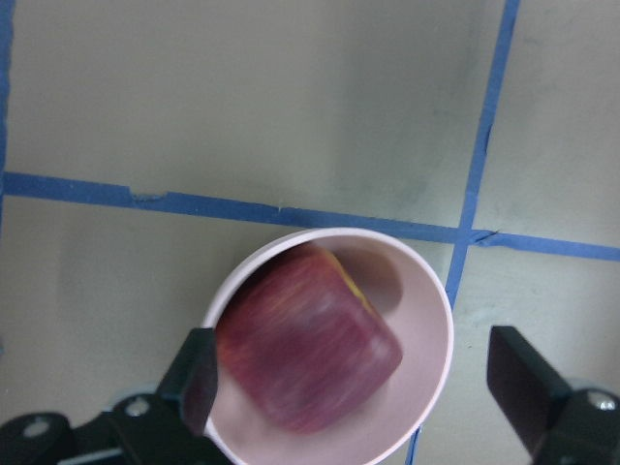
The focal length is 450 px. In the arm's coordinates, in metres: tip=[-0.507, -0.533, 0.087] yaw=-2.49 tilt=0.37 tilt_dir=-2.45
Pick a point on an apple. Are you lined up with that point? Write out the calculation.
Apple: pixel (306, 346)
Spot straight below the gripper: (311, 302)
Gap right in the image ≈ -0.003 m
Gap up in the image ≈ -0.019 m
Image right, in the arm's axes = (cos(yaw), sin(yaw)) = (cos(-2.49), sin(-2.49)) = (-0.795, -0.606)
Image up, in the arm's axes = (-sin(yaw), cos(yaw)) = (0.606, -0.795)
Move = gap right · image right + gap up · image up = -0.003 · (-0.795, -0.606) + (-0.019) · (0.606, -0.795) = (-0.009, 0.017) m
New position = tip + move = (-0.507, -0.533) + (-0.009, 0.017) = (-0.516, -0.516) m
Distance to move = √((-0.009)² + 0.017²) = 0.019 m
Lined up (within 0.02 m)? 0.019 < 0.02, so yes
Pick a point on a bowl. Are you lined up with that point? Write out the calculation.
Bowl: pixel (403, 288)
Spot straight below the gripper: (311, 302)
Gap right in the image ≈ 0.055 m
Gap up in the image ≈ -0.005 m, ignoring height (the point only appears above the landing spot because of the viewpoint)
Image right, in the arm's axes = (cos(yaw), sin(yaw)) = (cos(-2.49), sin(-2.49)) = (-0.795, -0.606)
Image up, in the arm's axes = (-sin(yaw), cos(yaw)) = (0.606, -0.795)
Move = gap right · image right + gap up · image up = 0.055 · (-0.795, -0.606) + (-0.005) · (0.606, -0.795) = (-0.047, -0.029) m
New position = tip + move = (-0.507, -0.533) + (-0.047, -0.029) = (-0.554, -0.562) m
Distance to move = √((-0.047)² + (-0.029)²) = 0.055 m
Lined up (within 0.02 m)? 0.055 ≥ 0.02, so no
